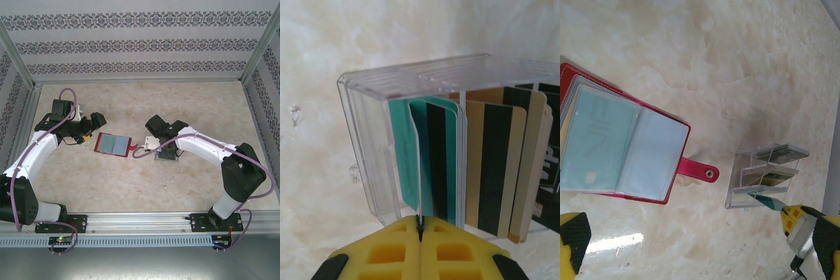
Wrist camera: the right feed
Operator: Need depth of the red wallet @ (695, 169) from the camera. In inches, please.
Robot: 12 inches
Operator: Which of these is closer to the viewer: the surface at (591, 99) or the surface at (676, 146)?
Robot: The surface at (591, 99)
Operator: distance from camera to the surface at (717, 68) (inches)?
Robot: 13 inches
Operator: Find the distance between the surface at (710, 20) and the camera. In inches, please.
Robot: 12 inches
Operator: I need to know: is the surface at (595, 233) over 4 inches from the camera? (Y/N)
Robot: Y
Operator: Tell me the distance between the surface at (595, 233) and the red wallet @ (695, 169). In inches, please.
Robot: 5 inches
